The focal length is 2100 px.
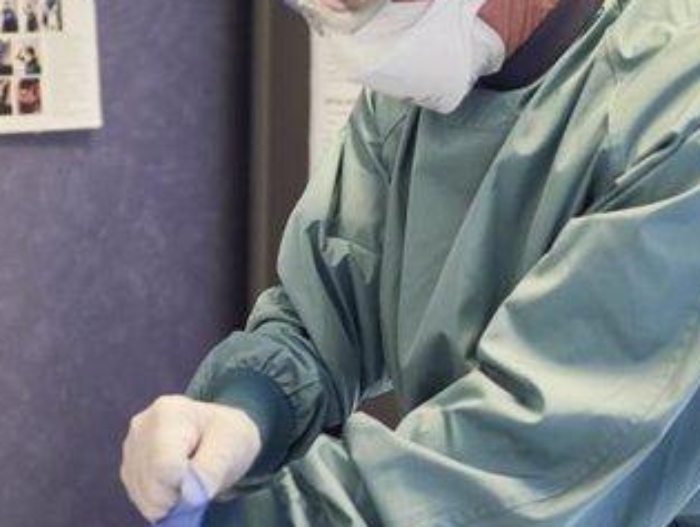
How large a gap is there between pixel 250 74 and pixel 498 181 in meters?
1.28

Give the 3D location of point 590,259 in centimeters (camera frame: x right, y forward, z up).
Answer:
(17, 151, 0)

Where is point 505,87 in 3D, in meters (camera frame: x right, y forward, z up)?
(0.13, 1.70, 0.14)

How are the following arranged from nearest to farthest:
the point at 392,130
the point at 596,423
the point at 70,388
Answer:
the point at 596,423, the point at 392,130, the point at 70,388

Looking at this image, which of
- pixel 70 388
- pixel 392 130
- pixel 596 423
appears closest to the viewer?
pixel 596 423

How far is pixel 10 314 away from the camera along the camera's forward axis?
2698 mm

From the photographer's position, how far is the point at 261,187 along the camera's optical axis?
2.90 meters

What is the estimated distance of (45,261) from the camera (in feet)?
8.95

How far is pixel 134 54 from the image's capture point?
2774mm

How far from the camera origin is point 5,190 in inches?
105

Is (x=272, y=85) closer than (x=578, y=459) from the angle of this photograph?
No

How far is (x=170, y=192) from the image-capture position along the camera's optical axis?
284 centimetres

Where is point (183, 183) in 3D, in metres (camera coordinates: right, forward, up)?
(-0.23, 2.86, 0.11)

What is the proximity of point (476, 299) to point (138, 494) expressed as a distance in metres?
0.32

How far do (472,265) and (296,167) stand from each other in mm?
1195

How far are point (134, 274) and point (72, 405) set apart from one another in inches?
7.7

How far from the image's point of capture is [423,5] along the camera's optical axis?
1.64 meters

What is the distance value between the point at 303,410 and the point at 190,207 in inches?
43.8

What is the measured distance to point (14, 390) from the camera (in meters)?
2.72

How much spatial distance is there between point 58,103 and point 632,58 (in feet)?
4.03

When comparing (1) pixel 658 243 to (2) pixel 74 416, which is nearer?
(1) pixel 658 243

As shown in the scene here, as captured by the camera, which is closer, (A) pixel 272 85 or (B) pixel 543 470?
(B) pixel 543 470

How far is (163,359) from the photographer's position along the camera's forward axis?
9.40 feet
